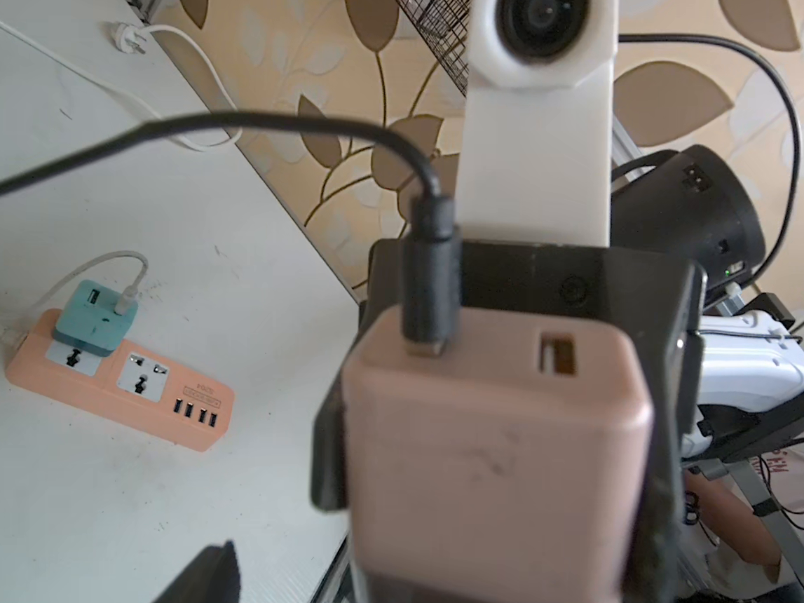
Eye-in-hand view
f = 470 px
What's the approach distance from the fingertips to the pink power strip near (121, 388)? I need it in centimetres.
23.3 cm.

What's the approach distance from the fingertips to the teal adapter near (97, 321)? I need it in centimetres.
23.0 cm.

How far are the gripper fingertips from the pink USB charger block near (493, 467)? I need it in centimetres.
4.4 cm.

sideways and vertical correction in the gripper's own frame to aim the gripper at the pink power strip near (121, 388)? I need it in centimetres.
21.7 cm to the left and 12.9 cm down.

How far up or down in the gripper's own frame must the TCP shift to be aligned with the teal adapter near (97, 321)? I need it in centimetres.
7.3 cm down.

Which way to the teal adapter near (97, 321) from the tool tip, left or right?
Left.

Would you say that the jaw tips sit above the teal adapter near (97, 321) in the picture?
No.

